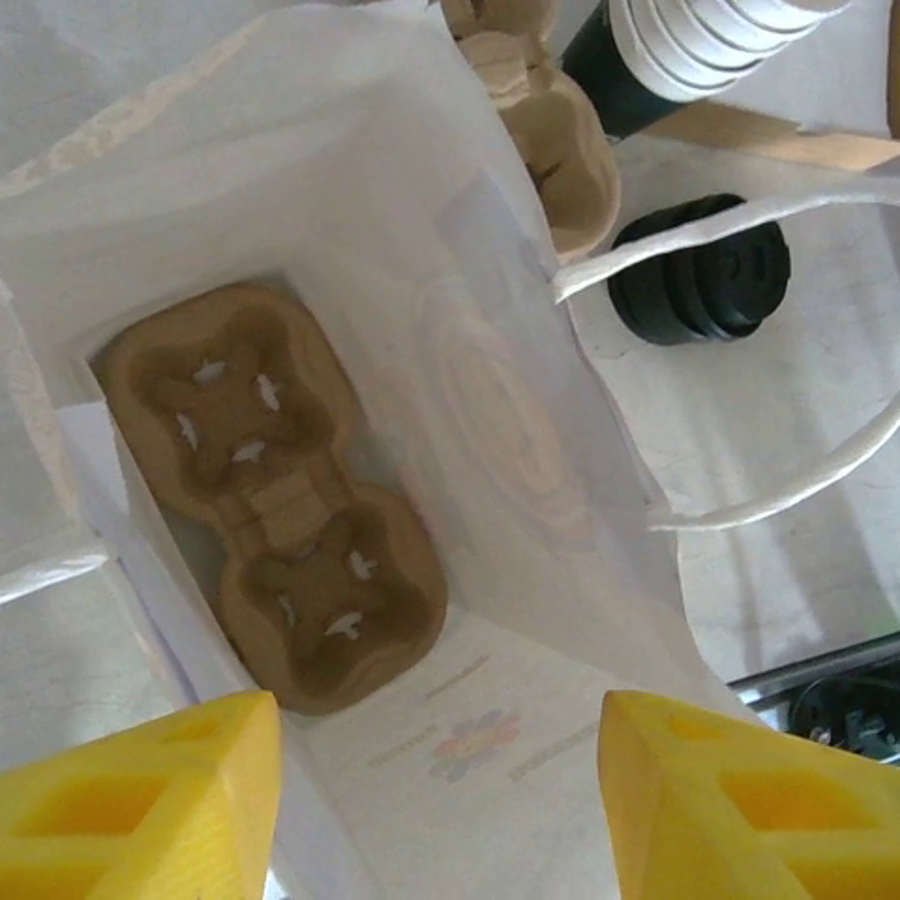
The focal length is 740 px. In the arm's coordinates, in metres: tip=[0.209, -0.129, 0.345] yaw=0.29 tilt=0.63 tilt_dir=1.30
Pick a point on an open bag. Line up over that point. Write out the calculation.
Open bag: pixel (464, 225)
Where the gripper would land: (219, 563)
Offset right in the image ≈ 0.045 m
Offset up in the image ≈ 0.106 m
Image right, in the arm's axes = (cos(yaw), sin(yaw)) = (cos(0.29), sin(0.29)) = (0.958, 0.286)
Image up, in the arm's axes = (-sin(yaw), cos(yaw)) = (-0.286, 0.958)
Move = offset right × image right + offset up × image up = 0.045 × (0.958, 0.286) + 0.106 × (-0.286, 0.958) = (0.013, 0.114) m
Goal = tip + move = (0.209, -0.129) + (0.013, 0.114) = (0.222, -0.015) m
Distance to move = √(0.013² + 0.114²) = 0.115 m
Lined up before moving (within 0.02 m)? 0.115 ≥ 0.02, so no
